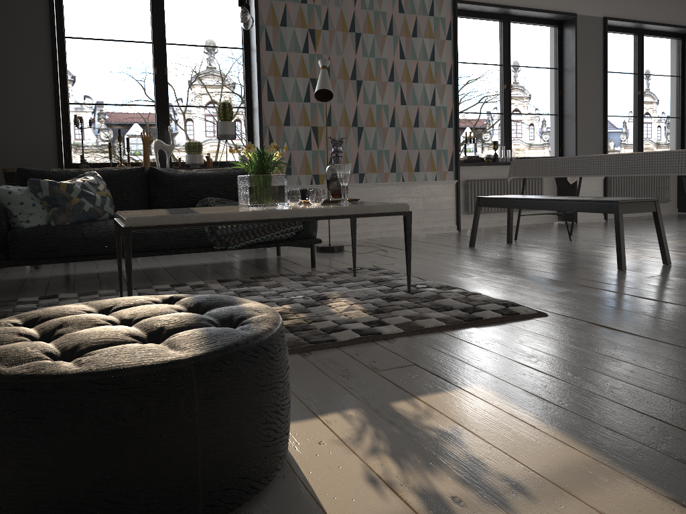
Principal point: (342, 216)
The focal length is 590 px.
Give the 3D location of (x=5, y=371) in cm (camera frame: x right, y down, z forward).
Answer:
(-58, 27, 102)

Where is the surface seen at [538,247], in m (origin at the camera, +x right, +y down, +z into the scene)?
(1.72, 0.27, 5.20)

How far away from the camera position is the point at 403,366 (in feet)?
6.69

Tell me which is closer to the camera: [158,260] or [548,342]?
[548,342]

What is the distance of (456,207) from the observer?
6.81 meters

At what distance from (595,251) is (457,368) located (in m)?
3.27

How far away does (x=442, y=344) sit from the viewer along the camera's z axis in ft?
7.53

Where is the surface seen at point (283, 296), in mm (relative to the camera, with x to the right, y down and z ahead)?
(-326, 442, 3259)

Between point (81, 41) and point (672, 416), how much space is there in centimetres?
3667

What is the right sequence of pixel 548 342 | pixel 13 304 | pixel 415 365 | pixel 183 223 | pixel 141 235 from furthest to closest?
pixel 141 235, pixel 13 304, pixel 183 223, pixel 548 342, pixel 415 365

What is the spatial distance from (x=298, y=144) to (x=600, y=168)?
2.84m

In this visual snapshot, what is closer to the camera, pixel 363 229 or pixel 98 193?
pixel 98 193

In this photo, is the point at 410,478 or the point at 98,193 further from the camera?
the point at 98,193

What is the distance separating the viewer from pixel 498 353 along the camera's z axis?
2.16m

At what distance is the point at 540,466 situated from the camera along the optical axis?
1316 millimetres

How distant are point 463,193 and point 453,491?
616 cm

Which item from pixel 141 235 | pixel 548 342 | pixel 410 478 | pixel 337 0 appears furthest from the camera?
pixel 337 0

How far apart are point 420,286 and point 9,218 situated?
102 inches

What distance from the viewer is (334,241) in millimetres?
6123

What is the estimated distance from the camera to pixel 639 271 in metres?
3.82

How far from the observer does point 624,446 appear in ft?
4.60

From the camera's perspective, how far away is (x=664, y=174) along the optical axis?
13.8ft

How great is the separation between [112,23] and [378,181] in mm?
32295
